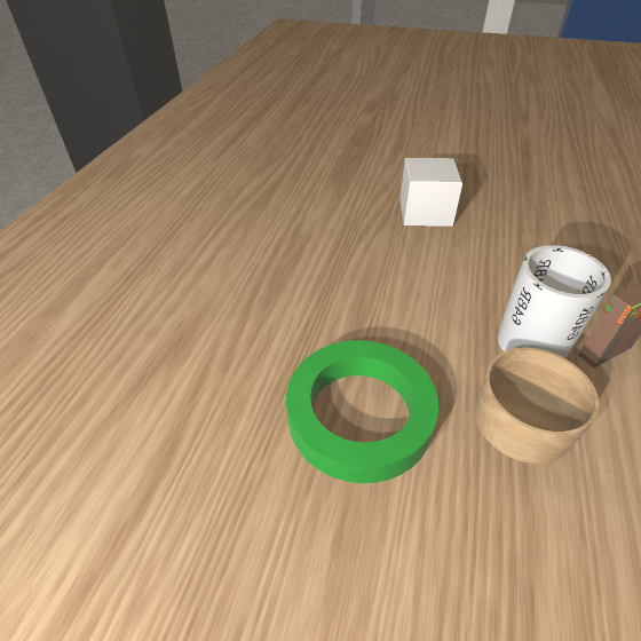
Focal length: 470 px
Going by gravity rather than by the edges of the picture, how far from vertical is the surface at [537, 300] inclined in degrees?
1

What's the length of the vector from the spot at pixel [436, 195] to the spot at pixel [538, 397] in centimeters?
25

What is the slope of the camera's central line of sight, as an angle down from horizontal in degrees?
45

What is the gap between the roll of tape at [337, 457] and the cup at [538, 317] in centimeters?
9

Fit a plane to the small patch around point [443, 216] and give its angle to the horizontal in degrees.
90

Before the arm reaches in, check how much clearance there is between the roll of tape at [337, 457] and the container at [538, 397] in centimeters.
3

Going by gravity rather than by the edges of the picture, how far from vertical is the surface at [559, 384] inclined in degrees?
2

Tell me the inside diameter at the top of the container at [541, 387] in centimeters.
7

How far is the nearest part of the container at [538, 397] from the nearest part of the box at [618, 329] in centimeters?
5

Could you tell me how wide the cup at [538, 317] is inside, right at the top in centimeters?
5

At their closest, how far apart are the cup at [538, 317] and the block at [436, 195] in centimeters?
15

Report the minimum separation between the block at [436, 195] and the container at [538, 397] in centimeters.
22

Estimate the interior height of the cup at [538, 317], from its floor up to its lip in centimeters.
8

